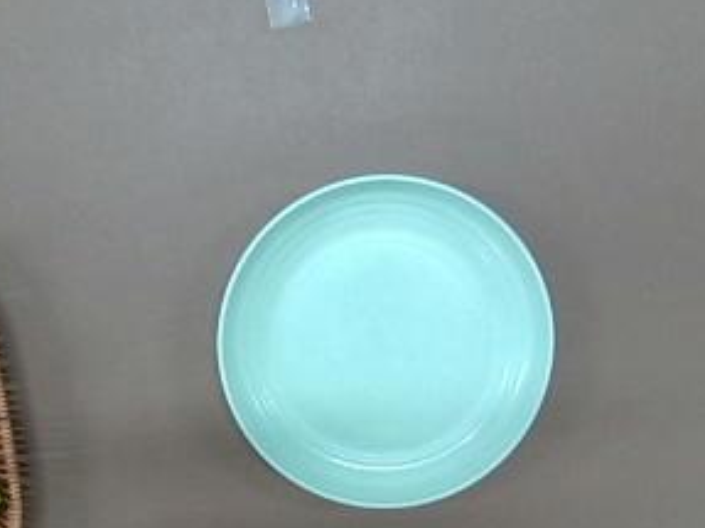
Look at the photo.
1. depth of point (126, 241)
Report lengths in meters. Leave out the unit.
0.573
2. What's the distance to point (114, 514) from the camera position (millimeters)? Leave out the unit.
583
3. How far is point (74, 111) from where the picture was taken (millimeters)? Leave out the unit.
566
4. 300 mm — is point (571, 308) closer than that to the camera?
no
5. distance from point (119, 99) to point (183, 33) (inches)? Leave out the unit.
2.1
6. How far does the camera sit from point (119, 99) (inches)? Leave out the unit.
22.3
